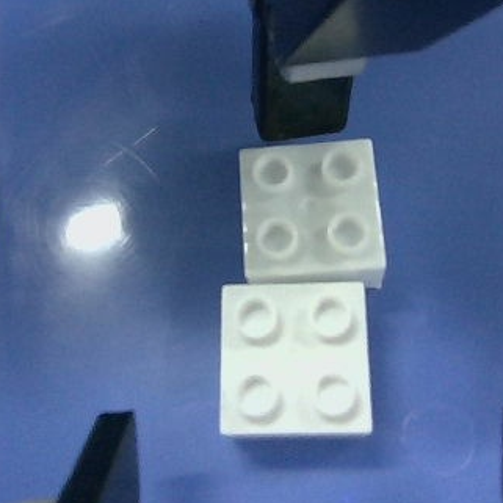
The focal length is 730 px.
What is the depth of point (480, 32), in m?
0.20
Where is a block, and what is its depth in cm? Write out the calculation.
Position in the image: (296, 378)
Edge pixels: (293, 283), (296, 434)
Span in pixels = √((296 − 293)² + (434 − 283)²) = 151 px
Real span ≈ 3.1 cm
Depth = focal length × real span / span in pixels = 730 × 3.1 / 151 = 15.0 cm
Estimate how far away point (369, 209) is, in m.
0.17
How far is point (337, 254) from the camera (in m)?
0.16
